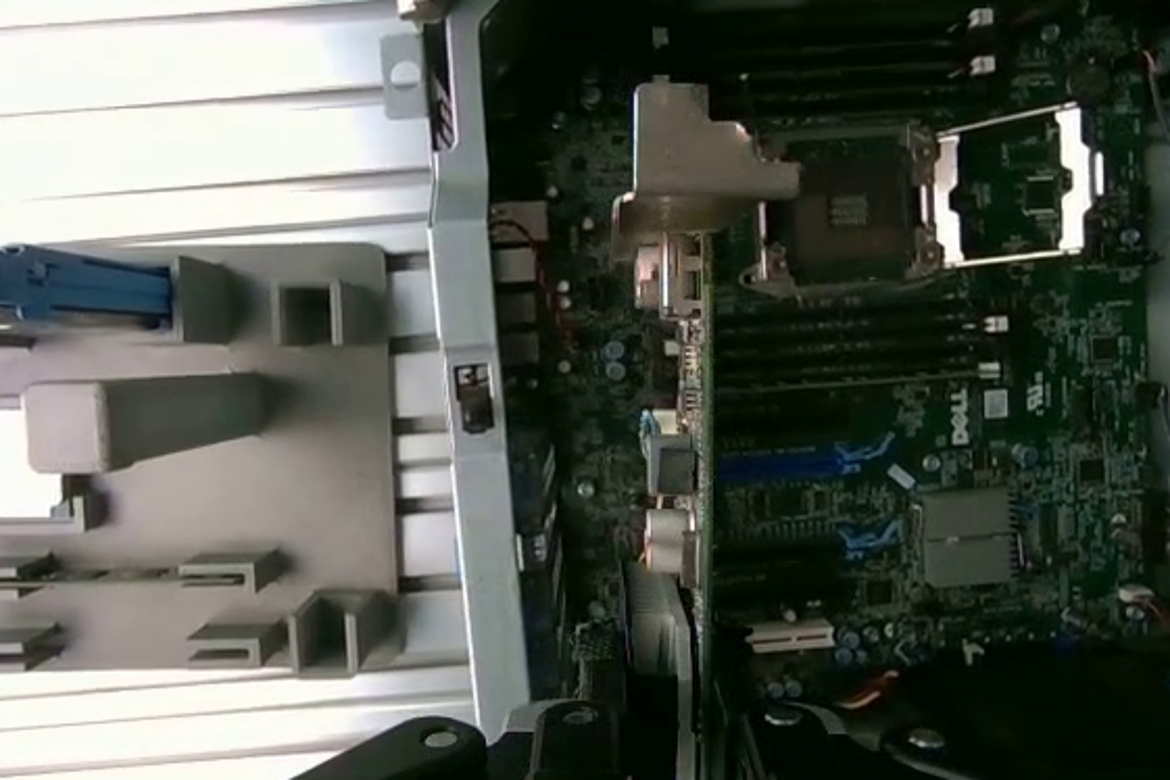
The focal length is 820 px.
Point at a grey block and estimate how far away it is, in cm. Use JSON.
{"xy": [88, 428], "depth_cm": 25.6}
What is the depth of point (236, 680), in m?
0.413
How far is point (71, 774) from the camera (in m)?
0.418
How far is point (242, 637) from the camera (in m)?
0.385
